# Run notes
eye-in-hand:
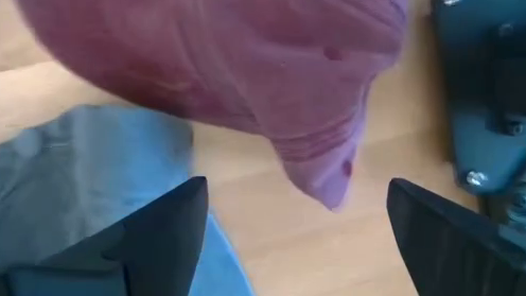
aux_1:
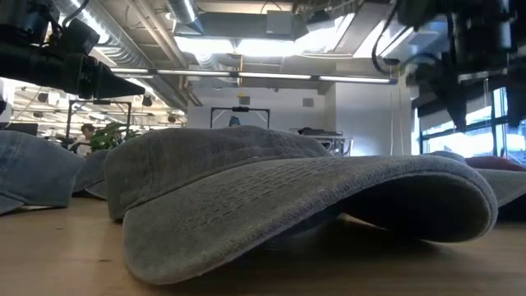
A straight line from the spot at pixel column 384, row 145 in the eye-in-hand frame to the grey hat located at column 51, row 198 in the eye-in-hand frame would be 7.9 inches long.
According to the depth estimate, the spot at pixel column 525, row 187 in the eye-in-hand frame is 7.7 inches from the camera.
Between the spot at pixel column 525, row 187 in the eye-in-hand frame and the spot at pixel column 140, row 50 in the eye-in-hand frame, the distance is 9.0 inches.
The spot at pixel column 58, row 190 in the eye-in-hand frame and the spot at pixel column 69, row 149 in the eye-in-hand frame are 1.0 inches apart.
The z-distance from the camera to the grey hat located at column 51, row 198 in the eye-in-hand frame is 8.0 inches.
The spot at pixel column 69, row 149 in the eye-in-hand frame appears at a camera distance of 7.8 inches.
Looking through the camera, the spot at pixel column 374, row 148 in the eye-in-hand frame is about 8.4 inches away.
